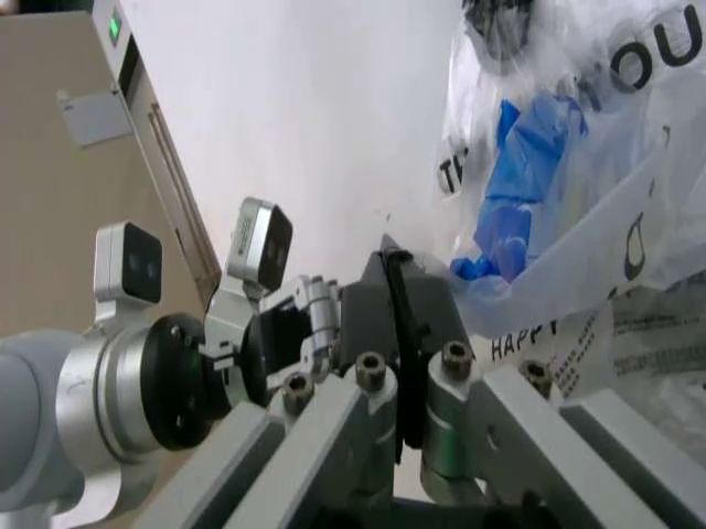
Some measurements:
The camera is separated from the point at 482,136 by 15.0 in.
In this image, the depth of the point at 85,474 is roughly 8.8 in.
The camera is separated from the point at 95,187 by 71.1 in.
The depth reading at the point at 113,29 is 120.1 in.
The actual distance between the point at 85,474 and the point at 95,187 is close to 78.2 in.
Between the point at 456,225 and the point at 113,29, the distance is 146.3 in.
